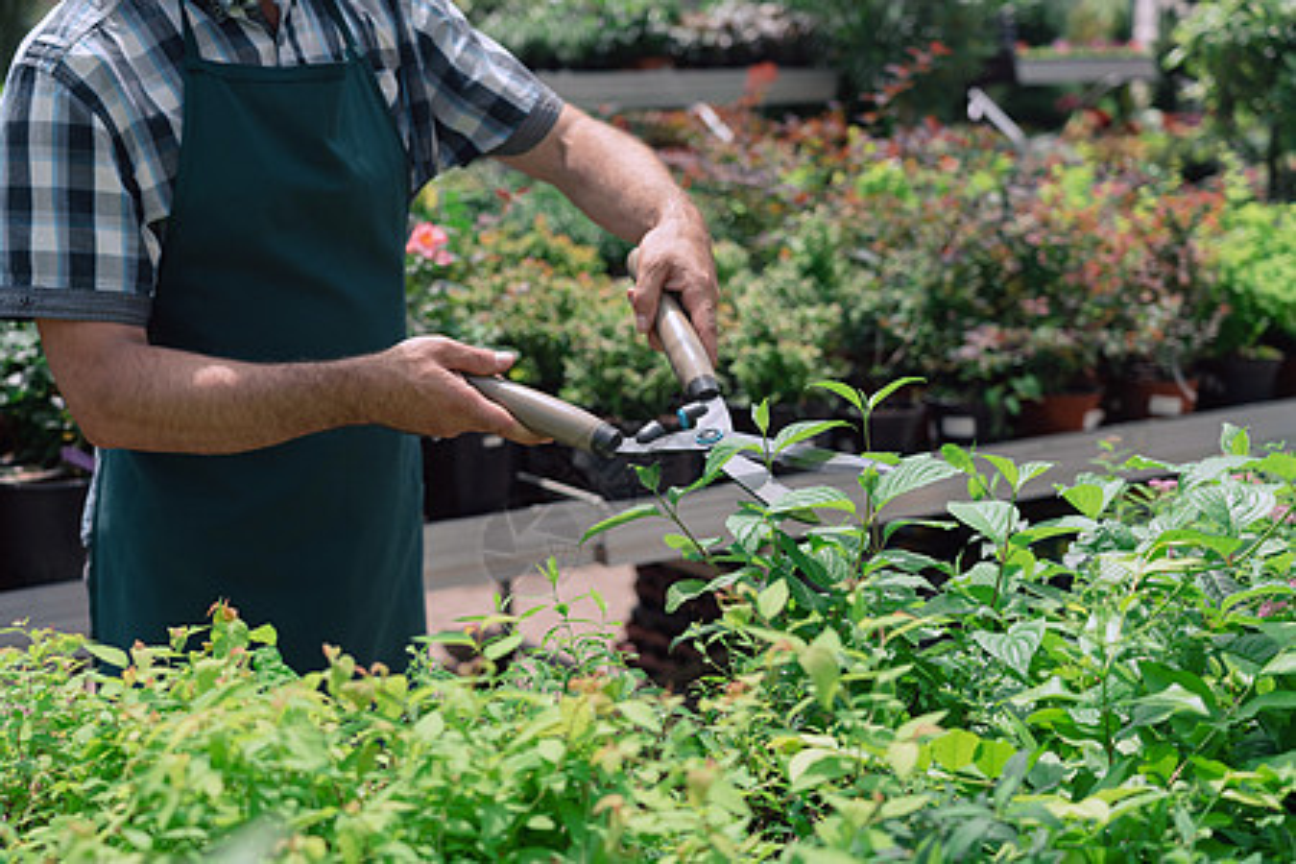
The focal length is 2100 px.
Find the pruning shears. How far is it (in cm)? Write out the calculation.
Pixel: (681, 430)
Opposite edges: (468, 375), (874, 465)
Size in pixels = sqrt((874 - 468)^2 + (465 - 375)^2) = 416 px
Real size ≈ 34.7 cm
Distance = focal length * real size / size in pixels = 2100 * 34.7 / 416 = 175.2 cm
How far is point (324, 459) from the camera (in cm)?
200.1
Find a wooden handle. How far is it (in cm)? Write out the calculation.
Pixel: (551, 416)
Opposite edges: (465, 375), (620, 444)
Size in pixels = sqrt((620 - 465)^2 + (444 - 375)^2) = 170 px
Real size ≈ 13.8 cm
Distance = focal length * real size / size in pixels = 2100 * 13.8 / 170 = 170.5 cm
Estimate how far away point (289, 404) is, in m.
1.74
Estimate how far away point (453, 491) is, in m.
2.94
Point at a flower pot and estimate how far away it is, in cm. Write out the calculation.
Pixel: (1061, 413)
Opposite edges: (1015, 421), (1101, 404)
Size in pixels = sqrt((1101 - 1015)^2 + (421 - 404)^2) = 88 px
Real size ≈ 14.6 cm
Distance = focal length * real size / size in pixels = 2100 * 14.6 / 88 = 348.4 cm
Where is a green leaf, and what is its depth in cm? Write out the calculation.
Pixel: (911, 476)
Opposite edges: (874, 493), (951, 465)
Size in pixels = sqrt((951 - 874)^2 + (493 - 465)^2) = 82 px
Real size ≈ 5.7 cm
Distance = focal length * real size / size in pixels = 2100 * 5.7 / 82 = 146.0 cm
